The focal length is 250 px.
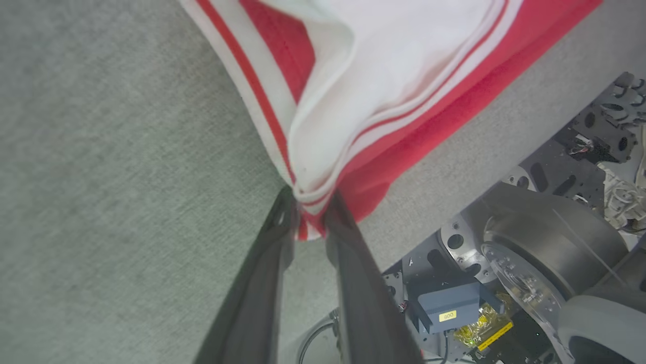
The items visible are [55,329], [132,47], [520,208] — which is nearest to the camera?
[132,47]

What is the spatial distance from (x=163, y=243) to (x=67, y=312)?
0.056 m

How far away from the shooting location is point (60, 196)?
86 mm

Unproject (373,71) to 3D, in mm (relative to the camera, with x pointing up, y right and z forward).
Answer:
(34, 17, 81)

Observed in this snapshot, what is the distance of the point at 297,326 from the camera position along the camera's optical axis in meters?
0.134

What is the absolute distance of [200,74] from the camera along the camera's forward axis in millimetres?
85

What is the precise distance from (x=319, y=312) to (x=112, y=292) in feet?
0.322

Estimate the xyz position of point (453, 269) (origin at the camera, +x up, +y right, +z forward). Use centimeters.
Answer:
(-13.5, 18.5, 34.4)

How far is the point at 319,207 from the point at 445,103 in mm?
69

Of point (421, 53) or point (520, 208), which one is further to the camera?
point (520, 208)

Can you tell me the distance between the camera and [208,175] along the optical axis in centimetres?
9.6

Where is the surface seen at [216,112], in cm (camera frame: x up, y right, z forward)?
(2.3, -3.9, 9.0)

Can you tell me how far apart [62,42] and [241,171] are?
71mm

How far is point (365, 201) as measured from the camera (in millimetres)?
115

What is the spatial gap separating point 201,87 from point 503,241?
341 millimetres

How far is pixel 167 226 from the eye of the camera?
0.322 feet

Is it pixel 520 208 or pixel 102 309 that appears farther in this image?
pixel 520 208

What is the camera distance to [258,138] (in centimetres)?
9.6

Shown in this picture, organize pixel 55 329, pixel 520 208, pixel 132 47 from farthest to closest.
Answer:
pixel 520 208, pixel 55 329, pixel 132 47

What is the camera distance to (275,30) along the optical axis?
79 millimetres

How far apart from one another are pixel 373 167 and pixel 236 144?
0.058 m

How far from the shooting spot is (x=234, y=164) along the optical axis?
97 mm

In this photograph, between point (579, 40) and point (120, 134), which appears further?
point (579, 40)
